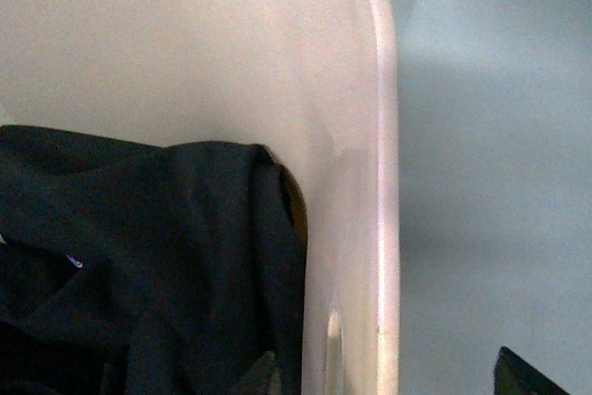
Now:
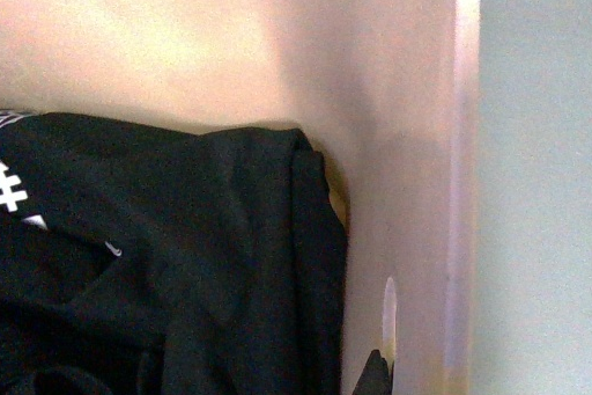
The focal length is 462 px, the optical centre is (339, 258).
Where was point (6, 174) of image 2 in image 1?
out of view
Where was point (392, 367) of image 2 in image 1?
on the gripper
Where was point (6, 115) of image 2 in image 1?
out of view
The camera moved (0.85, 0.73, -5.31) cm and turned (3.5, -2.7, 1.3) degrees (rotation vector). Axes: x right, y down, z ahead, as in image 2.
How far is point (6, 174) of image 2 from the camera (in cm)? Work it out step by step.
Match in image 1: out of view, so can't triangulate
Estimated depth ≈ 21.5 cm
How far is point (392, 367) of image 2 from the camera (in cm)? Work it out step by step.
Match in image 1: it moves with the camera, so can't triangulate
Estimated depth ≈ 8.8 cm
